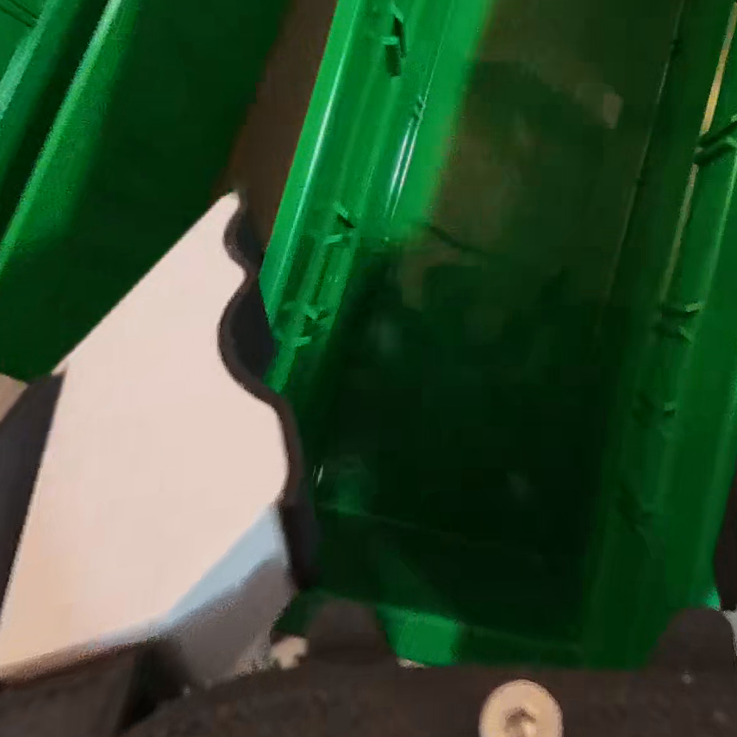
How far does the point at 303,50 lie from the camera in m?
0.35

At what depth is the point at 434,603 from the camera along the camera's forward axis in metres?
0.19

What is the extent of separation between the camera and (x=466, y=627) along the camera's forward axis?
179mm

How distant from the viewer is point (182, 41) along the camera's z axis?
0.30 m

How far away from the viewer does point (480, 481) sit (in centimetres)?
21.7

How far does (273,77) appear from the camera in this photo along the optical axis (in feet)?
1.16
